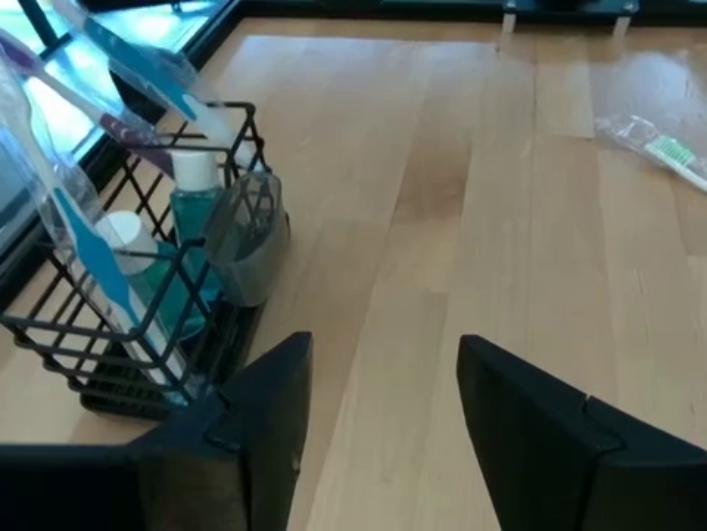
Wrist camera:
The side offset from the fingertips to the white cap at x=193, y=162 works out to 8.7 cm to the left.
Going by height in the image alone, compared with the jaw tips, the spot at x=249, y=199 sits higher.
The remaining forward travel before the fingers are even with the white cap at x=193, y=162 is 15.4 cm.
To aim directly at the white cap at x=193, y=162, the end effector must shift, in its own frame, up.
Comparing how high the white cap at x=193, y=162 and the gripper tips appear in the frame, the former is higher.
